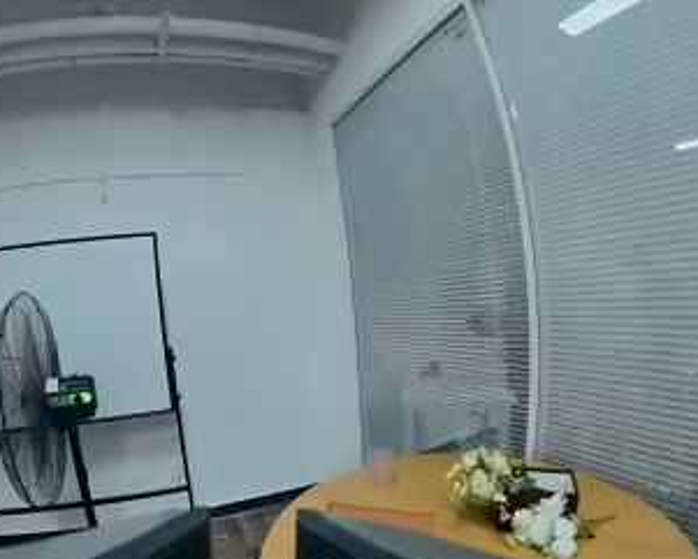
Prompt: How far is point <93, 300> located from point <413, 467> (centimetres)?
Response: 160.3 centimetres or so.

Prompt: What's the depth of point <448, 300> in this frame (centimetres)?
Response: It's 157.3 centimetres away.

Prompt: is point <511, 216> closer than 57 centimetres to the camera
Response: no

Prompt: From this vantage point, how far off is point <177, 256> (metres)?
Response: It's about 1.950 metres away.

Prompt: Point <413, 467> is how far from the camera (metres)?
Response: 1.088 metres from the camera.

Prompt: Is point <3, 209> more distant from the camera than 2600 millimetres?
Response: no

